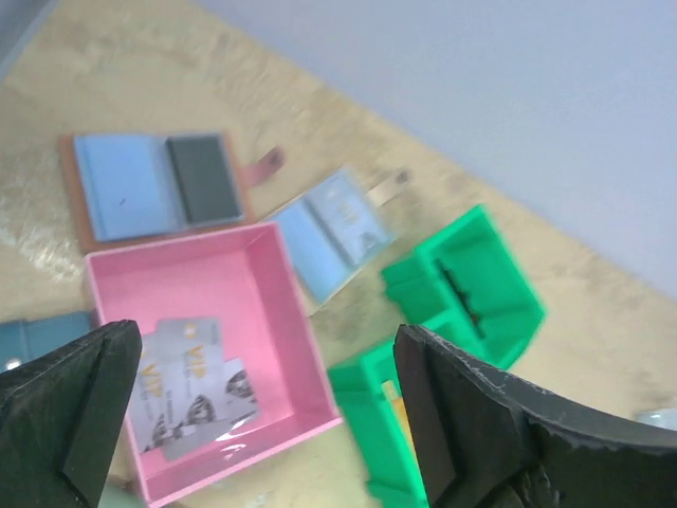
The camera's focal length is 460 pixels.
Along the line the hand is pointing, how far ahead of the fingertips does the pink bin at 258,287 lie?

roughly 7.1 inches

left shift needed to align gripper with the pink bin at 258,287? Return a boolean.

true

